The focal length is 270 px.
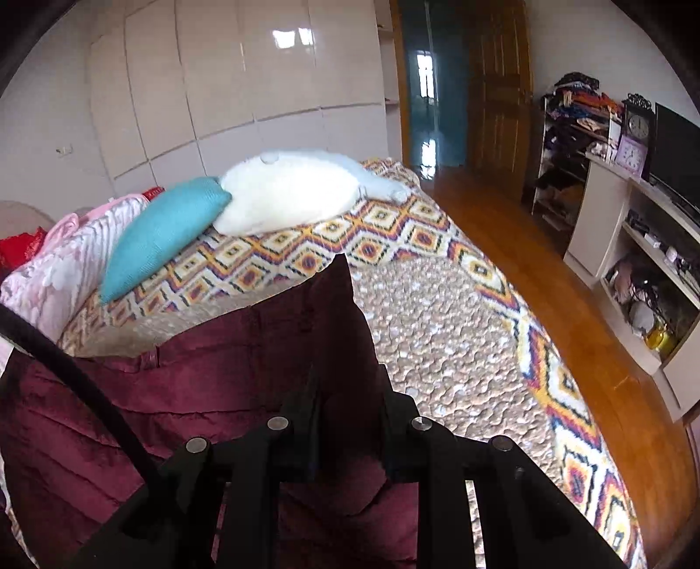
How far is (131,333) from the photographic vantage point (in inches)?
16.60

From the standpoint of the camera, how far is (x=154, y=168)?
1.413 metres

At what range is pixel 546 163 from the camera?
1336 mm

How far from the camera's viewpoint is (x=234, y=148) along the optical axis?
149.6 centimetres

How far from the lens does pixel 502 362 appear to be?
0.989 ft

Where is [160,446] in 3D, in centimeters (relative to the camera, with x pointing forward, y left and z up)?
(20.1, 19.4, -15.1)

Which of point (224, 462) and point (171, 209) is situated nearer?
point (224, 462)

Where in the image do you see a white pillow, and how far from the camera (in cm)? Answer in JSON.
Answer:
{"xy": [284, 193], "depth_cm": 58.5}

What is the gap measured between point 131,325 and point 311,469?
1.928 feet

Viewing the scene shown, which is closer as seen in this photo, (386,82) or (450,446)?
(450,446)

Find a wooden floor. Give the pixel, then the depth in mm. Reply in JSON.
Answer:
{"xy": [546, 272], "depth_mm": 1231}

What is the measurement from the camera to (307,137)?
1.554 meters

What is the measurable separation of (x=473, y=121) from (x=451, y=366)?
2.929 m

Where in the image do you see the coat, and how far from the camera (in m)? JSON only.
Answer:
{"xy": [196, 394], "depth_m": 0.233}

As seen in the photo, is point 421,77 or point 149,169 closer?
point 149,169

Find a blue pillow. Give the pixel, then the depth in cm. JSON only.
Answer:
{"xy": [162, 232], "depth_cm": 52.8}

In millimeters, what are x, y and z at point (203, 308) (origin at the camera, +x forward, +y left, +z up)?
(452, 264, -13)

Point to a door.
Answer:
(498, 87)

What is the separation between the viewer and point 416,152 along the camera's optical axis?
248.1cm

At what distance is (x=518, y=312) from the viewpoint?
0.366 meters

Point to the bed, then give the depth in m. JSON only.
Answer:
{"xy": [438, 315], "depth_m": 0.376}

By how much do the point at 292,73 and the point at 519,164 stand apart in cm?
188.3

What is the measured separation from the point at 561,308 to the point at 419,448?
143.6 centimetres
